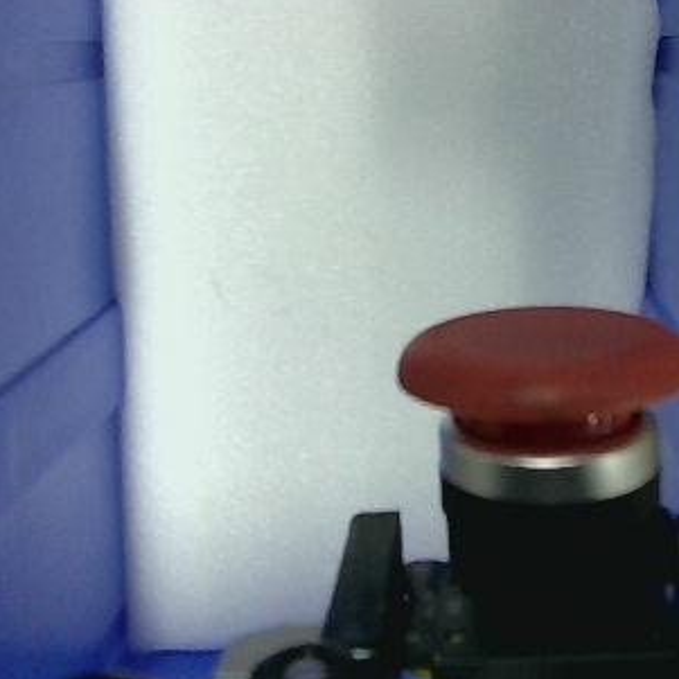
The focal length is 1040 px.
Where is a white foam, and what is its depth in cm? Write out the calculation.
Pixel: (382, 120)
Edges: (118, 258), (645, 242)
Span in pixels = √((645 - 118)² + (258 - 242)²) = 527 px
Physical span ≈ 15.8 cm
Distance from the camera = focal length · physical span / span in pixels = 1040 · 15.8 / 527 = 31.2 cm
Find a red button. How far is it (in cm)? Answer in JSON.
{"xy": [538, 380], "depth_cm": 15.1}
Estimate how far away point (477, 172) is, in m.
0.311
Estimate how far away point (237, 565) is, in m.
0.328
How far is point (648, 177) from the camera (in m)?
0.312
